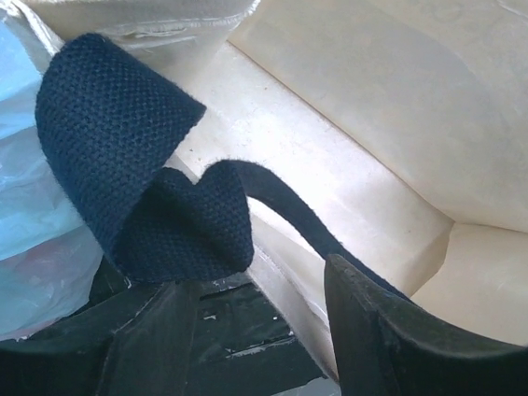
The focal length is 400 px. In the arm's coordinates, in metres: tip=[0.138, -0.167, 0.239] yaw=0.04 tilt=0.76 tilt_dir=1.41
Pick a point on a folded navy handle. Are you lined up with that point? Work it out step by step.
Folded navy handle: pixel (131, 172)
Spot straight below the gripper: (218, 199)
Offset right in the image: about -0.039 m
Offset up in the image: about 0.035 m
Image right, in the arm's axes = (cos(yaw), sin(yaw)) = (cos(0.04), sin(0.04)) = (0.999, 0.040)
Image up, in the arm's axes = (-sin(yaw), cos(yaw)) = (-0.040, 0.999)
Move = offset right * image right + offset up * image up = -0.039 * (0.999, 0.040) + 0.035 * (-0.040, 0.999) = (-0.040, 0.033) m
Goal = tip + move = (0.138, -0.167) + (-0.040, 0.033) = (0.098, -0.134) m
Distance to move = sqrt((-0.040)^2 + 0.033^2) = 0.052 m
Lined up (within 0.02 m)? 0.052 >= 0.02, so no
